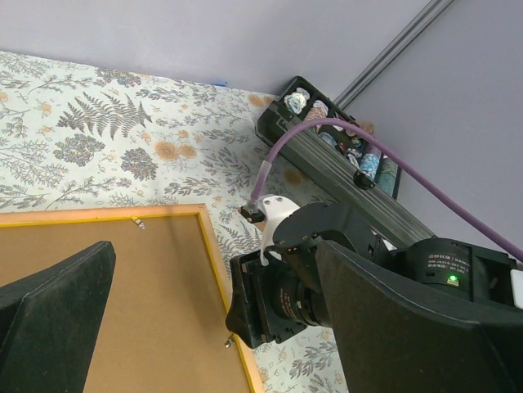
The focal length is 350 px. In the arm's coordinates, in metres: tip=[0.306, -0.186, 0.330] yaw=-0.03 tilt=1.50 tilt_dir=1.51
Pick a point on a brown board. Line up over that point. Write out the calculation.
Brown board: pixel (161, 352)
Going straight down, the gripper lands at: (88, 367)
Offset right in the picture ≈ 0.079 m
Offset up in the picture ≈ 0.024 m
Picture right, in the arm's axes = (cos(yaw), sin(yaw)) = (cos(-0.03), sin(-0.03)) = (1.000, -0.030)
Picture up, in the arm's axes = (-sin(yaw), cos(yaw)) = (0.030, 1.000)
Move = offset right × picture right + offset up × picture up = 0.079 × (1.000, -0.030) + 0.024 × (0.030, 1.000) = (0.080, 0.022) m
Target = tip + move = (0.306, -0.186) + (0.080, 0.022) = (0.386, -0.164) m
Distance to move = √(0.080² + 0.022²) = 0.083 m
Lined up already (within 0.02 m)? 0.083 ≥ 0.02, so no
